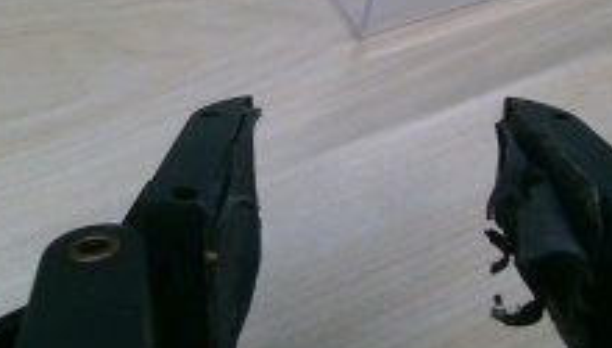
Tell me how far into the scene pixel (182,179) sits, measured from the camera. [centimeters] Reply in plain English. 7.8 cm from the camera.
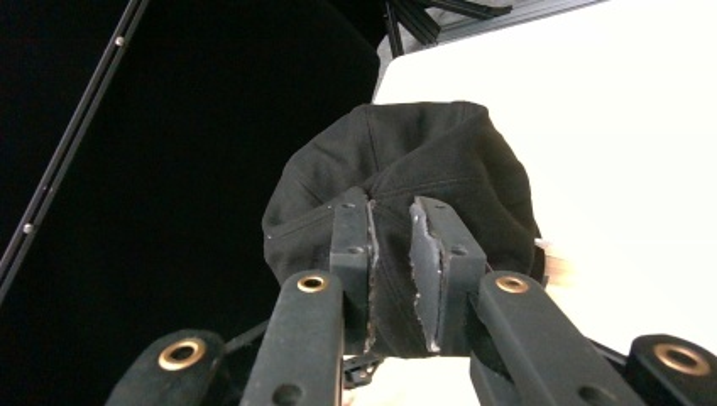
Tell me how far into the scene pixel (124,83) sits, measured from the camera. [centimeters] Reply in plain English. 103.4 cm from the camera.
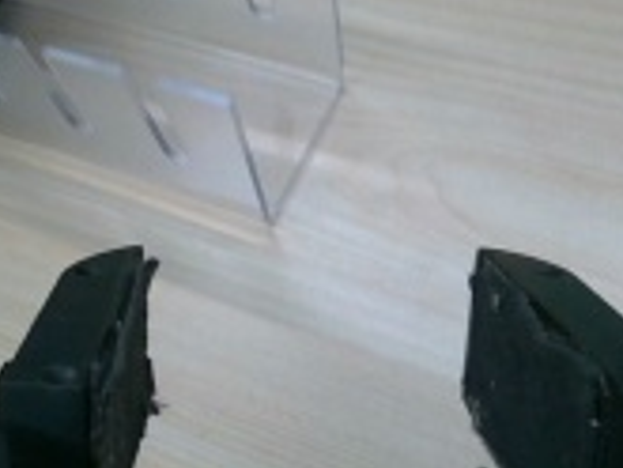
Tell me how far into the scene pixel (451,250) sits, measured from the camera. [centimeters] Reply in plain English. 27.0 cm from the camera.
